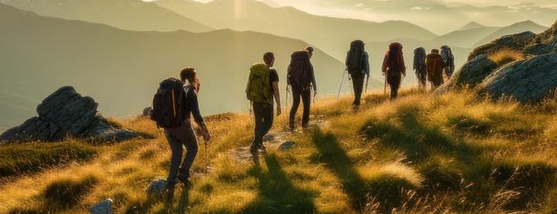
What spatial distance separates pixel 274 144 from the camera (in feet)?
47.1

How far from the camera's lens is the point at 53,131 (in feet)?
84.4

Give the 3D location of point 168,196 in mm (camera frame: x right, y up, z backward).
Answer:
(-2254, -1878, -9902)

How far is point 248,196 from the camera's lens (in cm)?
904

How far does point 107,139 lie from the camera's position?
2317cm

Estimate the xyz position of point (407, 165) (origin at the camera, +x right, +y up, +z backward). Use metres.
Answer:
(2.95, -1.30, -9.89)

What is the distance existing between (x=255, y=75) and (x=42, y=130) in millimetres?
17814

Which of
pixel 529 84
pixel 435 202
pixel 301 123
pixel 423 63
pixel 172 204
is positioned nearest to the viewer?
pixel 435 202

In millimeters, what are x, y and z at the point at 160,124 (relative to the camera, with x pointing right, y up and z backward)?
(-2599, -379, -10478)

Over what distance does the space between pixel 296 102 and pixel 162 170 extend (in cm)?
522

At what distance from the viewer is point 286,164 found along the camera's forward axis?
11.4 meters

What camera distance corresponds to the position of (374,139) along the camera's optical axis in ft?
41.1

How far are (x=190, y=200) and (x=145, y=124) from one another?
62.2 ft

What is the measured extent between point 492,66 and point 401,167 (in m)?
10.8

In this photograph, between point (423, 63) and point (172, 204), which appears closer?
point (172, 204)

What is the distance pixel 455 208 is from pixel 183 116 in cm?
621

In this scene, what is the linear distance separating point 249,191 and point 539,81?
10.5m

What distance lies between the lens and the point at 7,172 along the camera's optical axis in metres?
17.1

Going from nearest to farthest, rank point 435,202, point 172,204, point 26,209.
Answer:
point 435,202 < point 172,204 < point 26,209

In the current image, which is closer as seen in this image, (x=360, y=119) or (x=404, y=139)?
(x=404, y=139)

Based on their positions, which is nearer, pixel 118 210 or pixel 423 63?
pixel 118 210

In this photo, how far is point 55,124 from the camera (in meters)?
26.0

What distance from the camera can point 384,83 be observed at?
65.9 ft
